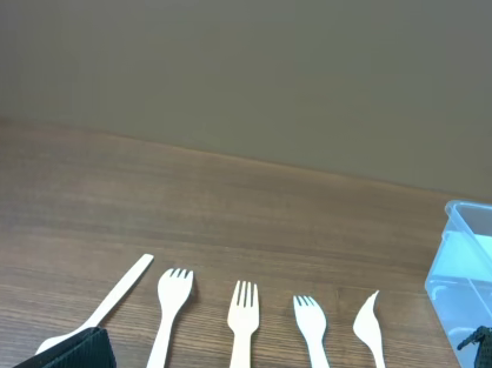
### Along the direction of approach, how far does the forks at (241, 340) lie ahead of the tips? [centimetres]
15.6 centimetres.

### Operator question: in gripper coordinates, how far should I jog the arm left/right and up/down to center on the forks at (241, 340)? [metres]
Left by 0.043 metres, then down by 0.153 metres.

